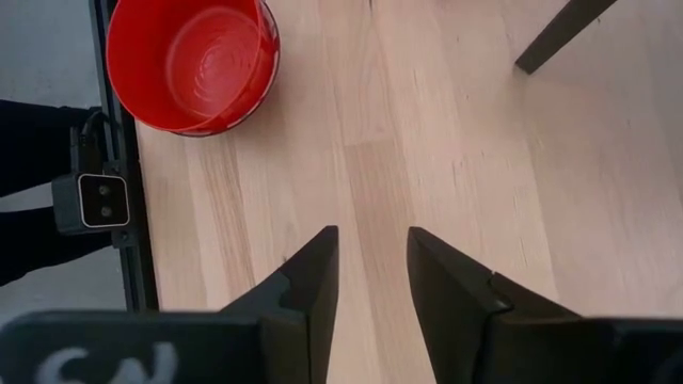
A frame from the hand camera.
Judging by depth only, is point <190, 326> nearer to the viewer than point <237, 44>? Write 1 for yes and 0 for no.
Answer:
1
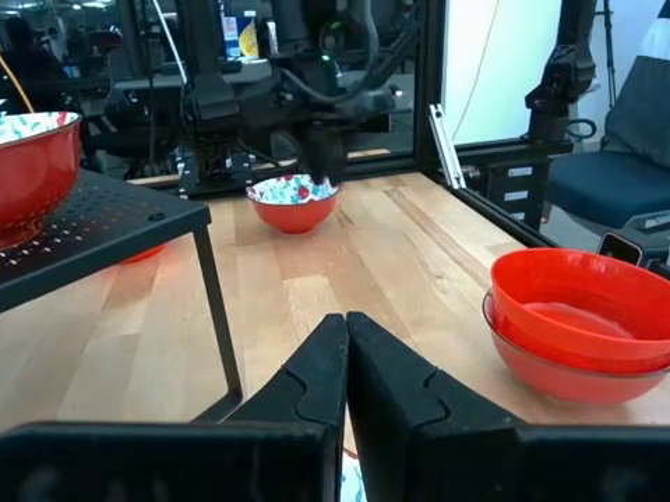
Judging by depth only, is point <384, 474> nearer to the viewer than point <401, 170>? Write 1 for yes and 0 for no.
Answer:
1
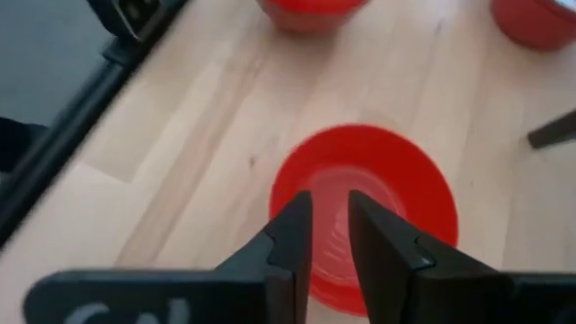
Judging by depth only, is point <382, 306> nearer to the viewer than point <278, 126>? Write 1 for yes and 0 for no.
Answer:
1
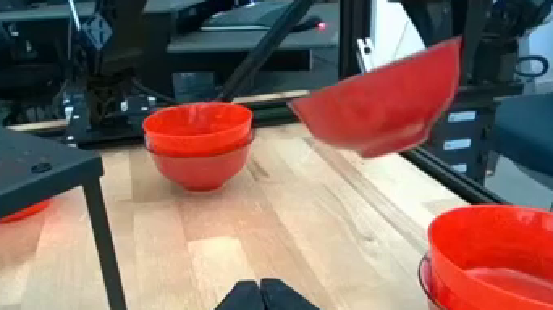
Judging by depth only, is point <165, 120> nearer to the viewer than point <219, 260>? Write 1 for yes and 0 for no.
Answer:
0
